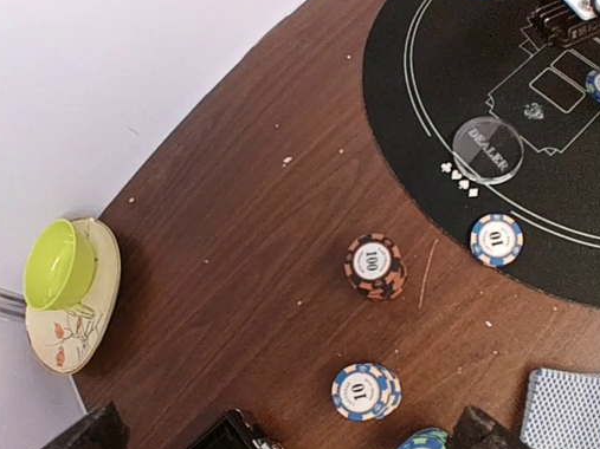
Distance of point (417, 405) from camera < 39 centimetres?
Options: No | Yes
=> Yes
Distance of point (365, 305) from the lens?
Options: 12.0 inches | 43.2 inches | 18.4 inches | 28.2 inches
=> 12.0 inches
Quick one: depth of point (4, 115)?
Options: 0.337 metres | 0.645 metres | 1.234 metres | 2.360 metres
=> 0.337 metres
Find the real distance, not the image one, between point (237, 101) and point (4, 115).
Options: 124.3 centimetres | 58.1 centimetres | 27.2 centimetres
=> 27.2 centimetres
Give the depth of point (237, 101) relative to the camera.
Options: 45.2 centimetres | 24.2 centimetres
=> 45.2 centimetres
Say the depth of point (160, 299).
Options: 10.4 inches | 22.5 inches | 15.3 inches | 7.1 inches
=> 15.3 inches
